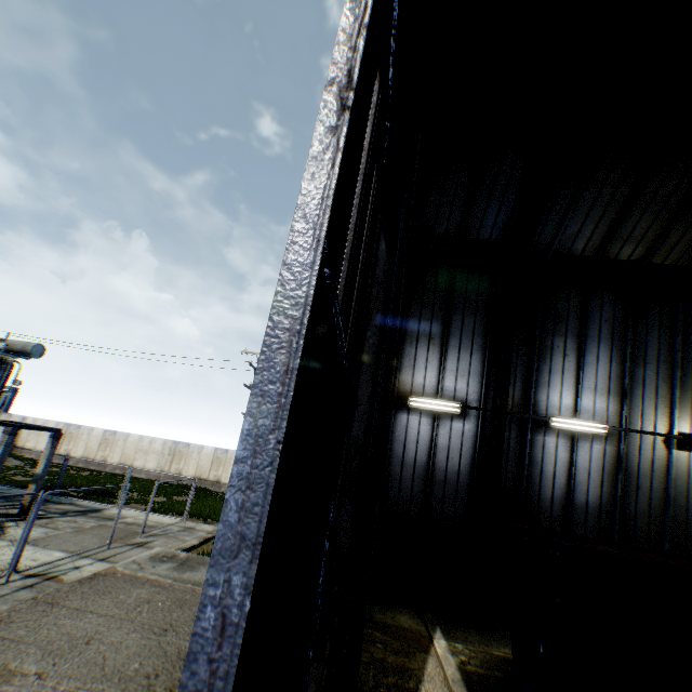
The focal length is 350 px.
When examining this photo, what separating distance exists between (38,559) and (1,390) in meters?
9.55

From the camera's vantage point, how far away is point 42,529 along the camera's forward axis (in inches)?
527

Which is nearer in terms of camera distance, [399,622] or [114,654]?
[114,654]

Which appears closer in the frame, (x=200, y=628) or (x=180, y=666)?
(x=200, y=628)

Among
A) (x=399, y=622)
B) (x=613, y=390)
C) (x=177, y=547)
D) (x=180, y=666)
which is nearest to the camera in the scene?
(x=180, y=666)

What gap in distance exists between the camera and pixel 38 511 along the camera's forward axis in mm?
9562

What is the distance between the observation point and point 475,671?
7.33m

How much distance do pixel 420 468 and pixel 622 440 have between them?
637 centimetres

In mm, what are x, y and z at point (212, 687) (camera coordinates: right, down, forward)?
(-534, 1365, 1385)

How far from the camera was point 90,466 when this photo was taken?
105 ft

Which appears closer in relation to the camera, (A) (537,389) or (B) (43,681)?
(B) (43,681)

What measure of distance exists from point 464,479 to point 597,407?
16.0ft

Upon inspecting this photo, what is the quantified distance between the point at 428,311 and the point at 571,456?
6.47 m

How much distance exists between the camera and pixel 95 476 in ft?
94.7

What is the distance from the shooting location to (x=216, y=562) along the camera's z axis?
5.00 feet

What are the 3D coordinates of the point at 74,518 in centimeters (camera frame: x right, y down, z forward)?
(-1216, 771, 1547)

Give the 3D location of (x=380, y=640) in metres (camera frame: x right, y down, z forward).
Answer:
(0.79, 6.81, 8.00)

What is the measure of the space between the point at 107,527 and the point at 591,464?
62.4 feet

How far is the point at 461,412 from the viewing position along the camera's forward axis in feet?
37.7

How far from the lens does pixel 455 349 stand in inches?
461

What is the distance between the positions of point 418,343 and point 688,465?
9040 mm

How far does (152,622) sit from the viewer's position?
7223mm

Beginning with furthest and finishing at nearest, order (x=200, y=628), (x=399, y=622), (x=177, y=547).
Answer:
(x=177, y=547), (x=399, y=622), (x=200, y=628)
